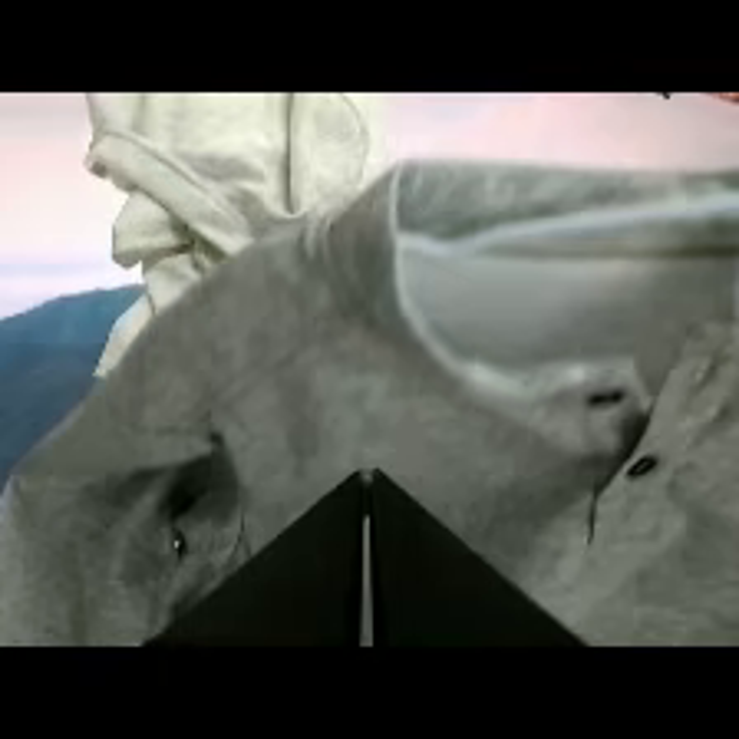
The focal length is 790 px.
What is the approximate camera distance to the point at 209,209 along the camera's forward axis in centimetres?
59.3

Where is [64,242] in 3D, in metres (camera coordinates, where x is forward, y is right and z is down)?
(0.630, -0.223, -0.112)

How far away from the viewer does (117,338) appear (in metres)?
0.581

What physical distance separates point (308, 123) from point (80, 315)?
0.226 meters

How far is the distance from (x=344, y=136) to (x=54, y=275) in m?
0.252

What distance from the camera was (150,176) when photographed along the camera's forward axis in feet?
1.961

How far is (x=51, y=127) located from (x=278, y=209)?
229mm

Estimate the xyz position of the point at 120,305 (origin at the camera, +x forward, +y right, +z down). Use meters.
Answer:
(0.601, -0.170, -0.059)

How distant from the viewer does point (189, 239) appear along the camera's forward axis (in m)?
0.609

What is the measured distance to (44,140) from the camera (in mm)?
668

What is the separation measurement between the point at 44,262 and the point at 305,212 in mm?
208

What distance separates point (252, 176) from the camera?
0.600 meters

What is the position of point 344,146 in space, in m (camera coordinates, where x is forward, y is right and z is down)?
(0.628, 0.000, -0.187)

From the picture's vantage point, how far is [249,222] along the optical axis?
1.987 feet

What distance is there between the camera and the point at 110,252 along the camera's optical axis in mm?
630

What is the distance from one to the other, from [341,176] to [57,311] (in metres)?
0.239

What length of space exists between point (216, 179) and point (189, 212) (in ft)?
0.107

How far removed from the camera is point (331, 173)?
620mm
